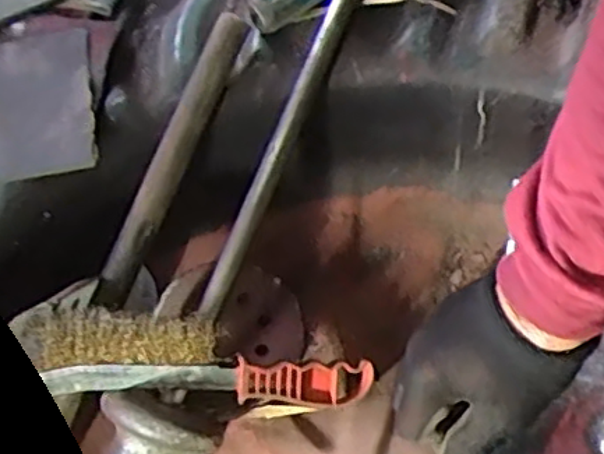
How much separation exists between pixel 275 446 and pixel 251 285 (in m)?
0.131

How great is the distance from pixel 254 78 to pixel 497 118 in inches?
6.80

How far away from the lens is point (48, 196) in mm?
526

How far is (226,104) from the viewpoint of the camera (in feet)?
1.797

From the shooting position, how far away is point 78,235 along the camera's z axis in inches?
21.56

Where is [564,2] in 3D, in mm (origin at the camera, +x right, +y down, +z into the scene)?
(178, -152, 534)

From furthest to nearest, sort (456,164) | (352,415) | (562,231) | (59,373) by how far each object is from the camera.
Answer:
(456,164) → (352,415) → (59,373) → (562,231)

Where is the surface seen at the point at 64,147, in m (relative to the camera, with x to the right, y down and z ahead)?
(-0.159, -0.053, 0.530)

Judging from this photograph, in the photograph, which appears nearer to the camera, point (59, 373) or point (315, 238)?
point (59, 373)

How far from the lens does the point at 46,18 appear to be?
0.593 meters

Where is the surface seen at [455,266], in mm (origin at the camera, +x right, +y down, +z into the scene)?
(120, 31, 614)

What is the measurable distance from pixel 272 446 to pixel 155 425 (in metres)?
0.098

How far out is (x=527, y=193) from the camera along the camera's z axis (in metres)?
0.430

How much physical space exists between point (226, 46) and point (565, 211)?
0.816 ft

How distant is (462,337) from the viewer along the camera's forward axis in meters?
0.452

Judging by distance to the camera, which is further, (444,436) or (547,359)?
(444,436)

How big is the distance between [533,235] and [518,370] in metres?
0.081

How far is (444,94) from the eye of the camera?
0.550m

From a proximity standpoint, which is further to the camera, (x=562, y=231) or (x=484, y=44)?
(x=484, y=44)

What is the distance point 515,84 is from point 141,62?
0.875 ft

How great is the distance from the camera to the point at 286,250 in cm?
62.4

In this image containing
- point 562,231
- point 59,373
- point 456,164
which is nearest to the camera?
point 562,231

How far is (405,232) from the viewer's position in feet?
2.046
